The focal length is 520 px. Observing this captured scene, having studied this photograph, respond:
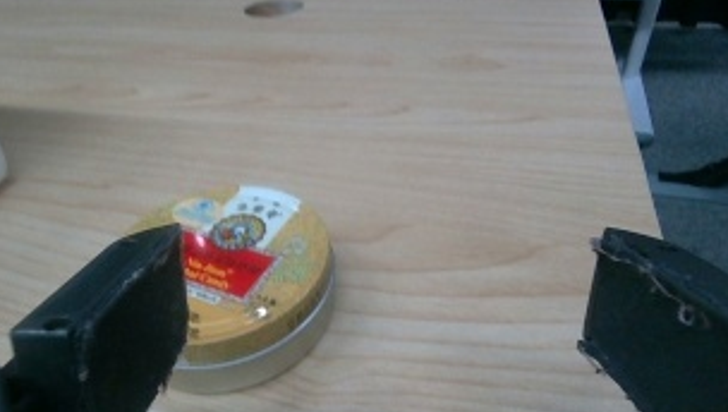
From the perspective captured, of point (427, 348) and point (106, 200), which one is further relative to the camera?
point (106, 200)

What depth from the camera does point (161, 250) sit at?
0.083m

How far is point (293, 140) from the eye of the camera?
10.24 inches

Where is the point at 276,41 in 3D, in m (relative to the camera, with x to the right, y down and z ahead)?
(-0.063, -0.116, 0.372)

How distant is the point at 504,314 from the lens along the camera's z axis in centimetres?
16.7

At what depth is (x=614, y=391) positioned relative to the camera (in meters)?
0.144

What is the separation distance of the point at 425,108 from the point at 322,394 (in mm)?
177

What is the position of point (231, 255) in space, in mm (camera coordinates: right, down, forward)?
(-41, 15, 158)

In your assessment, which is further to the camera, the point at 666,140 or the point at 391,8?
the point at 666,140

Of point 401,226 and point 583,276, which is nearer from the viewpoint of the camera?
point 583,276

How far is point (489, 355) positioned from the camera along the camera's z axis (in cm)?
15.4

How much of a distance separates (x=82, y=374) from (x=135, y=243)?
2.9 centimetres

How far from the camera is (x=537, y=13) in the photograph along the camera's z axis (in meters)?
0.395

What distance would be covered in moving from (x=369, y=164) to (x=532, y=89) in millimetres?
114

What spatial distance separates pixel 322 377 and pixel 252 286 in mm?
33

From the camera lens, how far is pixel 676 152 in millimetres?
1375

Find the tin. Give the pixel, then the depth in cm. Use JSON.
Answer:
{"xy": [240, 269], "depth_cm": 15.2}

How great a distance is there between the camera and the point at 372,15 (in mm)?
406
